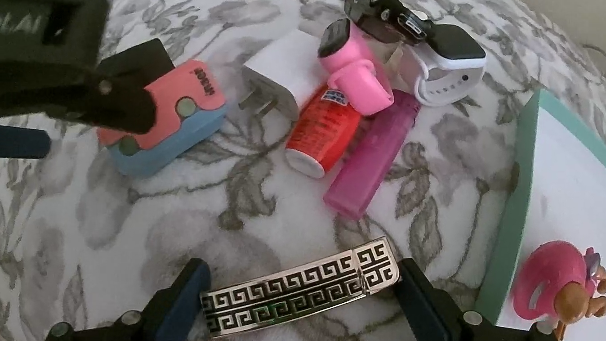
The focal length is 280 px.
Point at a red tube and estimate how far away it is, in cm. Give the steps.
Pixel: (323, 125)
Endpoints: (298, 119), (346, 148)
Span in the image = sqrt((346 - 298)^2 + (148 - 119)^2) = 56 px
True span ≈ 2.7 cm
Distance from the camera = focal length * true span / span in the image = 280 * 2.7 / 56 = 13.5 cm
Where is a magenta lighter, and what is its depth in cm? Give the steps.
Pixel: (367, 154)
Endpoints: (357, 143), (391, 164)
Span in the image = sqrt((391 - 357)^2 + (164 - 143)^2) = 40 px
True span ≈ 2.0 cm
Distance from the camera = focal length * true span / span in the image = 280 * 2.0 / 40 = 14.0 cm
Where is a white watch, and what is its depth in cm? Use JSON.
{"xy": [451, 66], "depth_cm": 11.3}
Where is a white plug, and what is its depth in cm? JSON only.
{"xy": [278, 73], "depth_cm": 13.2}
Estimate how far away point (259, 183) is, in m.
0.135
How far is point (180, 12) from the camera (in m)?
0.210
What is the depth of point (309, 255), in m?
0.121
